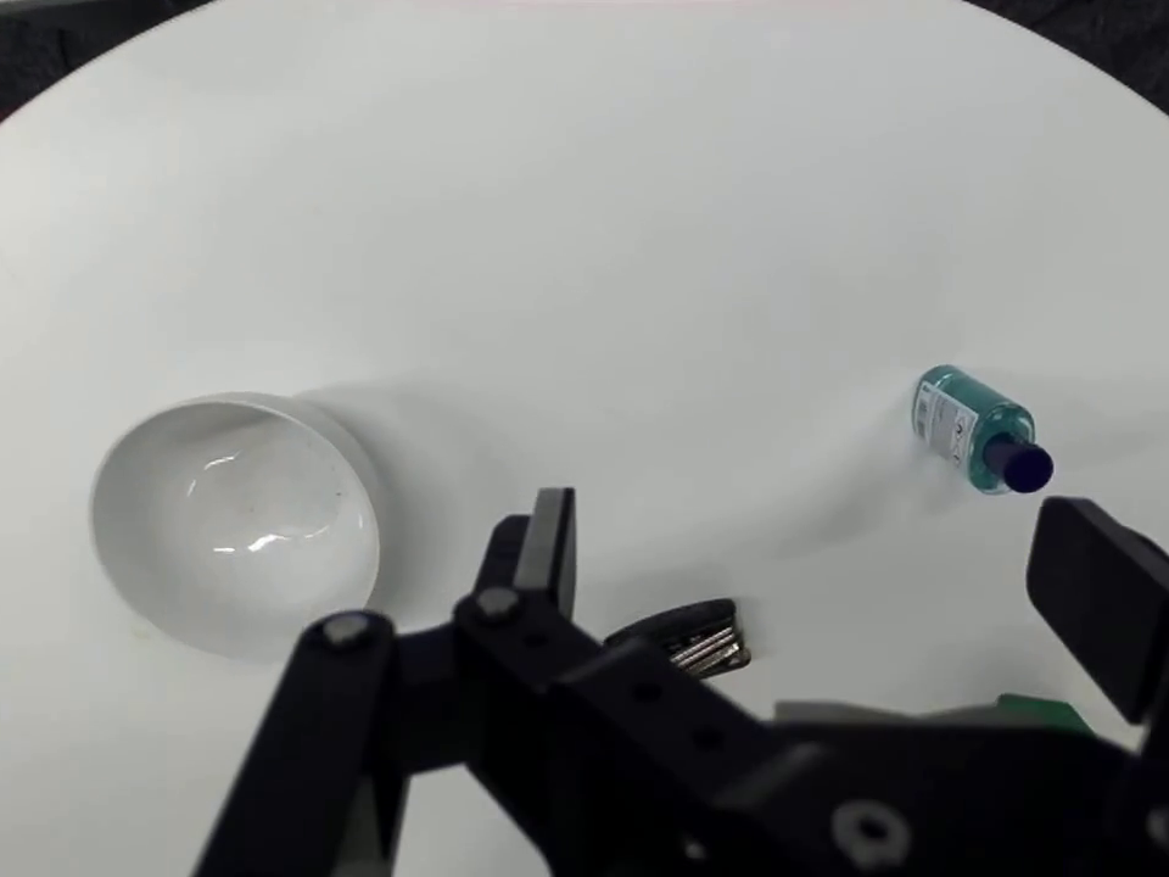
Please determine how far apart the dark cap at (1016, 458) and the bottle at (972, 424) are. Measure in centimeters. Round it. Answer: 4 centimeters
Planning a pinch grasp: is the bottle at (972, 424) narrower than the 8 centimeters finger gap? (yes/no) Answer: yes
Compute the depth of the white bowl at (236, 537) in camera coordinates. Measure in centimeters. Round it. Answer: 50 centimeters
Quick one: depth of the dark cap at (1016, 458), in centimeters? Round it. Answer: 39 centimeters
